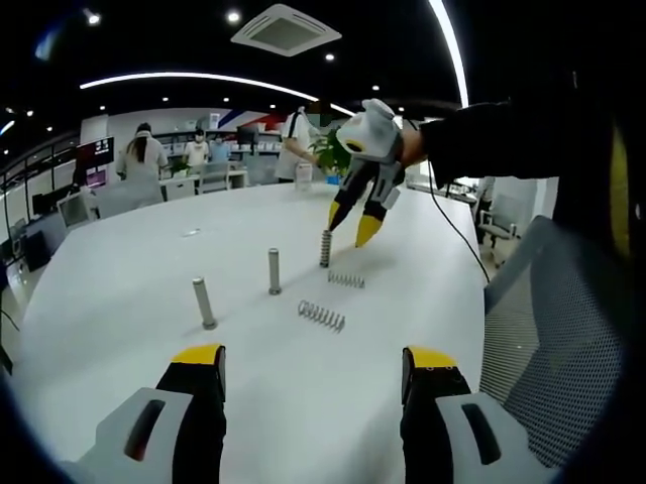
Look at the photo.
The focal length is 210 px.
Say the depth of the spot at (192, 126). -> The spot at (192, 126) has a depth from the camera of 3833 mm.
Determine whether the spot at (207, 298) is positioned farther from the camera than the spot at (175, 108). (yes/no) -> No.
how far away is the spot at (164, 212) from the camera in this shot -> Measured from the camera, the spot at (164, 212) is 653 mm away.
Between the spot at (315, 271) and the spot at (277, 197), which is further from where the shot was taken? -> Given the spot at (277, 197) and the spot at (315, 271), the farther one from the lens is the spot at (277, 197).
Please tell me the depth of the spot at (420, 105) as seen from the camera. -> The spot at (420, 105) has a depth from the camera of 3579 mm.
how far is the spot at (164, 212) from the spot at (192, 126) in real life -> The distance of the spot at (192, 126) from the spot at (164, 212) is about 4912 mm.
How far is the spot at (277, 197) from the spot at (315, 271)? -> The 3D distance between the spot at (277, 197) and the spot at (315, 271) comes to 665 mm.
